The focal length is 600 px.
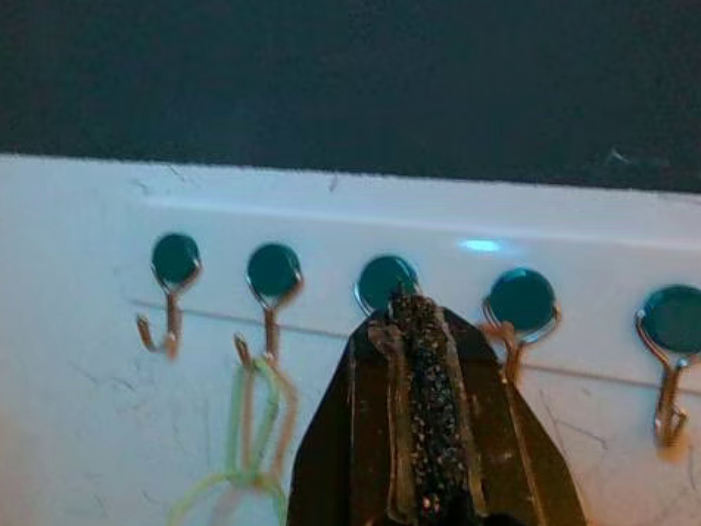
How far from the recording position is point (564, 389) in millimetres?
166

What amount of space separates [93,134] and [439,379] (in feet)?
0.664

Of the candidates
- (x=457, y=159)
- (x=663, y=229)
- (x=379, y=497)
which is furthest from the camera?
(x=457, y=159)

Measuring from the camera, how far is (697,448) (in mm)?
154

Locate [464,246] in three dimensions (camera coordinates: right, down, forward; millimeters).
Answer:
(34, -5, 176)

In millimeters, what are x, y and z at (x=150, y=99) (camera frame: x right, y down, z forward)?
(-75, -62, 224)

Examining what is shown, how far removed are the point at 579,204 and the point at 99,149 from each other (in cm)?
17.9

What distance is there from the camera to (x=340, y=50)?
19.4 centimetres

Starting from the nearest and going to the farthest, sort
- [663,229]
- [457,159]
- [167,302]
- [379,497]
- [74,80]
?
[379,497], [663,229], [457,159], [167,302], [74,80]

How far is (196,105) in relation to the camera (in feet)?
0.707

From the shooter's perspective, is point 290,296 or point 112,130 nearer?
point 290,296

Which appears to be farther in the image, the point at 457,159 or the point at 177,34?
the point at 177,34

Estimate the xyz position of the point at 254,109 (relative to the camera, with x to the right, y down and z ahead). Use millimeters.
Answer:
(-34, -53, 206)

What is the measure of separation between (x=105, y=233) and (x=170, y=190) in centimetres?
3.5

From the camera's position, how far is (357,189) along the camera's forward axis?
0.623 ft

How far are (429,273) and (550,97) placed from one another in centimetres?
6.1

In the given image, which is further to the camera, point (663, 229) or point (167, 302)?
point (167, 302)

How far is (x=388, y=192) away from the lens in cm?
18.6

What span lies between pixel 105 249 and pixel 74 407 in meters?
0.062

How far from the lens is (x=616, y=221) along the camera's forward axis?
0.162m

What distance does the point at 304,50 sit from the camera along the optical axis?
0.199 meters

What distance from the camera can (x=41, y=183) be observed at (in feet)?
0.805

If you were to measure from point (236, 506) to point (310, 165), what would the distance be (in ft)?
0.383
